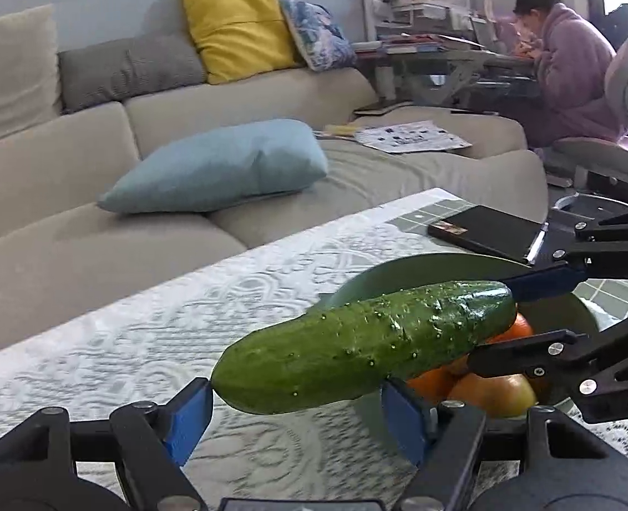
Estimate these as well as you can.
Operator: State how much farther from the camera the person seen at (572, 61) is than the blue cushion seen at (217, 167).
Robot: Just about 0.398 metres.
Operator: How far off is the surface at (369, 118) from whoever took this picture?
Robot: It's roughly 1.476 metres from the lens.
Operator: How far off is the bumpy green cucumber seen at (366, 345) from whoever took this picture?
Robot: It's 0.149 metres away.
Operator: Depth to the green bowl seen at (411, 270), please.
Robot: The depth is 0.345 metres.
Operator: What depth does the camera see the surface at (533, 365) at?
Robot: Looks like 0.157 metres.
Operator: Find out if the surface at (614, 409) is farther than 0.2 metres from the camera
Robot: Nope
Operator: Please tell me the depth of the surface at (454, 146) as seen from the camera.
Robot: Estimated at 1.110 metres.
